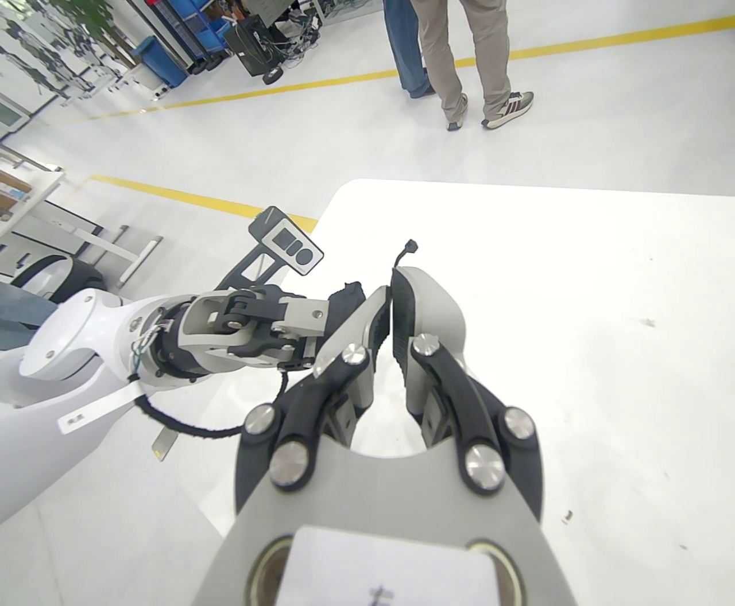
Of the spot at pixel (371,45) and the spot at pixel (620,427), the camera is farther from the spot at pixel (371,45).
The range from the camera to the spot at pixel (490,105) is 5 feet.
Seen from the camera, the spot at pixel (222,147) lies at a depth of 9 feet.
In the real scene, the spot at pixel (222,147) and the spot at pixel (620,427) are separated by 11 feet, point to point.
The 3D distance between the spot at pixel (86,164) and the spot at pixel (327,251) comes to 19 feet.
